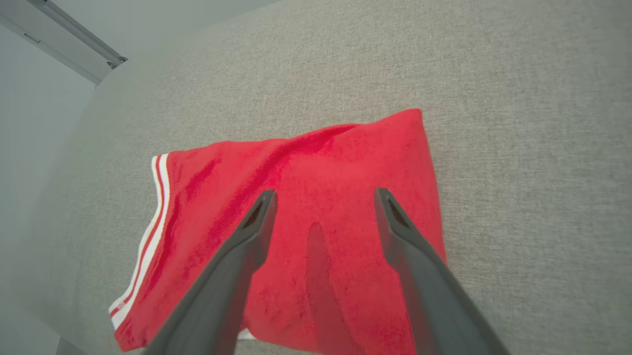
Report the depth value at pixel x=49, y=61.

70.9 cm.

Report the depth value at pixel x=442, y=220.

14.8 cm.

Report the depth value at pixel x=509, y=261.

13.0 cm.

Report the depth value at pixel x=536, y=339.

11.6 cm.

